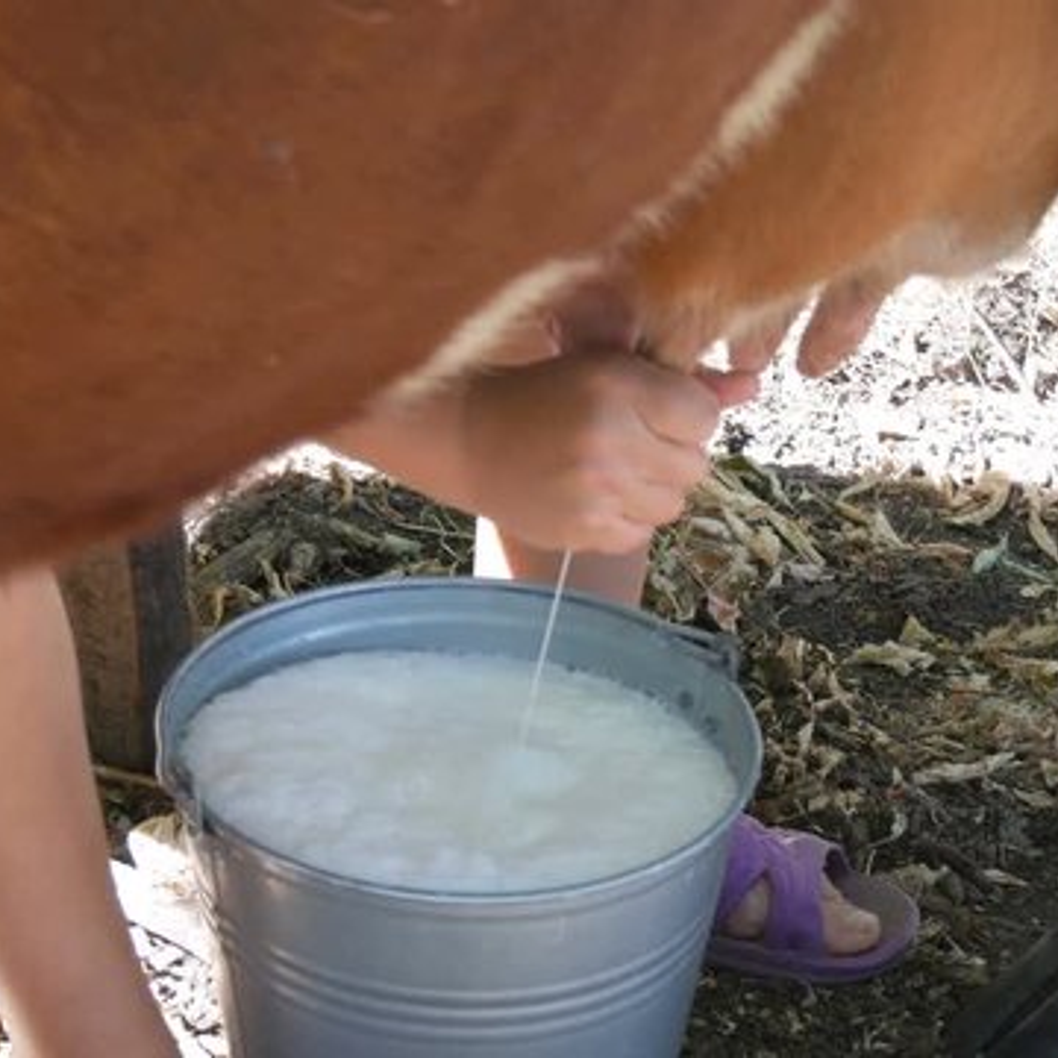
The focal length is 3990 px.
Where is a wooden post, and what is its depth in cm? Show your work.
Location: (127, 639)
Opposite edges: (116, 765), (142, 539)
Apparent size = sqrt((142 - 116)^2 + (765 - 539)^2) = 227 px
True size: about 13.4 cm
Distance = focal length * true size / apparent size = 3990 * 13.4 / 227 = 235.5 cm
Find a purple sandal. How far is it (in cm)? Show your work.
Location: (803, 909)
Opposite edges: (724, 877), (909, 947)
Apparent size = sqrt((909 - 724)^2 + (947 - 877)^2) = 198 px
True size: about 11.3 cm
Distance = focal length * true size / apparent size = 3990 * 11.3 / 198 = 227.7 cm
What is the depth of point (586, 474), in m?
1.82
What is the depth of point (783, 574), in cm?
265.8
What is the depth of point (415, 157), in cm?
151.2
